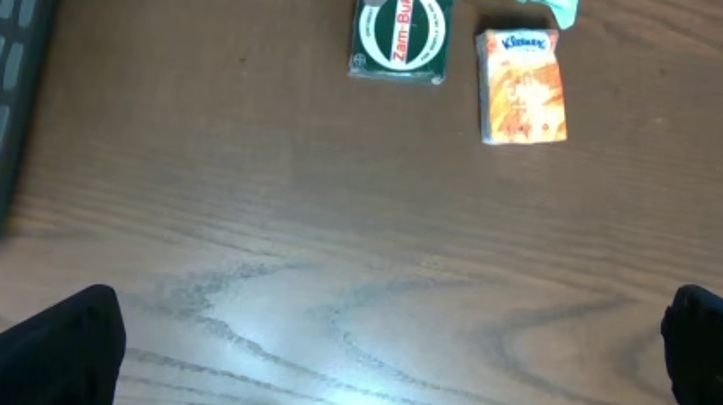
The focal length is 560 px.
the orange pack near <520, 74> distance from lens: 356 millimeters
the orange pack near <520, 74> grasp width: 51 millimeters
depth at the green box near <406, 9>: 362 millimeters
